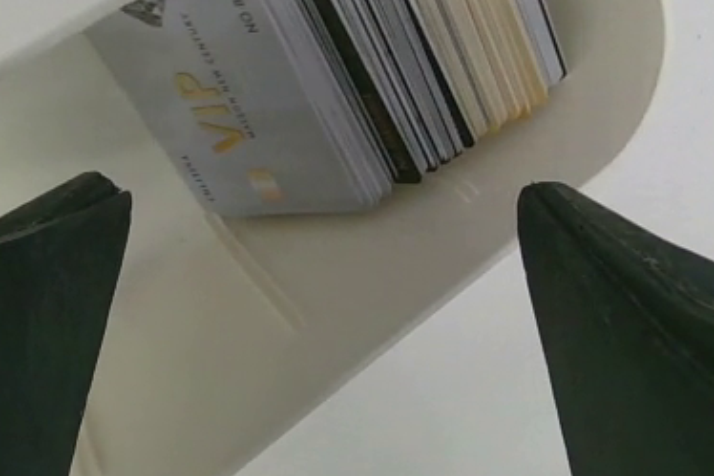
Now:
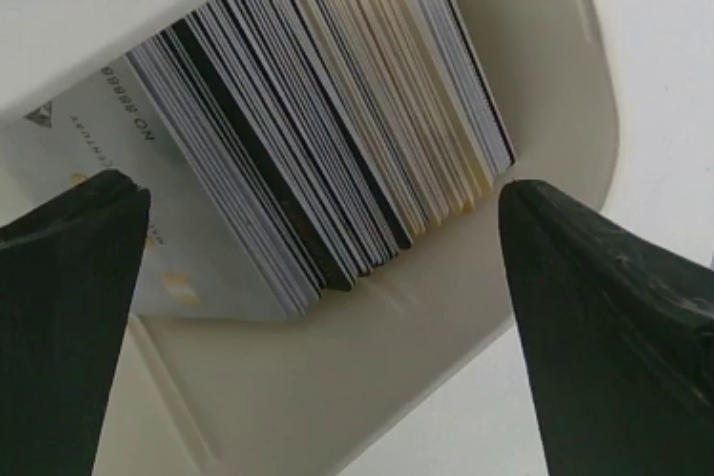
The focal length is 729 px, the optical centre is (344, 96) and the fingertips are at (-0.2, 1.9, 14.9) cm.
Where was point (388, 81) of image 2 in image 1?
out of view
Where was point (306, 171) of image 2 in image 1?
[386, 67]
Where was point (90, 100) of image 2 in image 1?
out of view
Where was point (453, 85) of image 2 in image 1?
out of view
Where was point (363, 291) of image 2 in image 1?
[431, 184]
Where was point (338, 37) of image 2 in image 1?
out of view
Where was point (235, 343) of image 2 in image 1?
[314, 234]
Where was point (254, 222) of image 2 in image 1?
[340, 114]
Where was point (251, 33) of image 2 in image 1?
out of view
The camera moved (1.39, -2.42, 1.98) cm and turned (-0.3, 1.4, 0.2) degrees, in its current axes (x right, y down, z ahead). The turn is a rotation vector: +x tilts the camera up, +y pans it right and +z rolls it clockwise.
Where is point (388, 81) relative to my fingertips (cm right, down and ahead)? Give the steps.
Match in image 1: out of view, so can't triangulate
Depth by eye ≈ 15.9 cm
Right of the camera = (x − centre x) × depth ÷ focal length = (388 − 344) × 15.9 ÷ 729 = 1.0 cm
Down from the camera = (y − centre y) × depth ÷ focal length = (81 − 96) × 15.9 ÷ 729 = -0.3 cm
From the fingertips = (right, down, depth) − fingertips = (1.0, -0.3, 15.9) − (-0.2, 1.9, 14.9) = (1.2, -2.2, 1.0) cm
Between the fingers? no
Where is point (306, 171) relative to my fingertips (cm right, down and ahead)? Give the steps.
Match in image 1: (386, 67)
Lens distortion: small
Without the rotation = (386, 67) rotated by (0.3, -1.4, -0.2) degrees = (368, 63)
Shift in y = 63 − 171 = -108 px
Pixels from centre = 63 − 96 = -33 px
Depth = (focal length × move down − pixels from centre × move ahead) ÷ shift = (729 × (-2.42) − (-33) × 1.98) ÷ (-108) = (-1764.18 − (-65.34)) ÷ (-108) = -1698.84 ÷ (-108) = 15.7 cm
Right of the camera = (x − centre x) × depth ÷ focal length = (306 − 344) × 15.7 ÷ 729 = -0.8 cm
Down from the camera = (y − centre y) × depth ÷ focal length = (171 − 96) × 15.7 ÷ 729 = 1.6 cm
From the fingertips = (right, down, depth) − fingertips = (-0.8, 1.6, 15.7) − (-0.2, 1.9, 14.9) = (-0.6, -0.3, 0.8) cm
Between the fingers? maybe
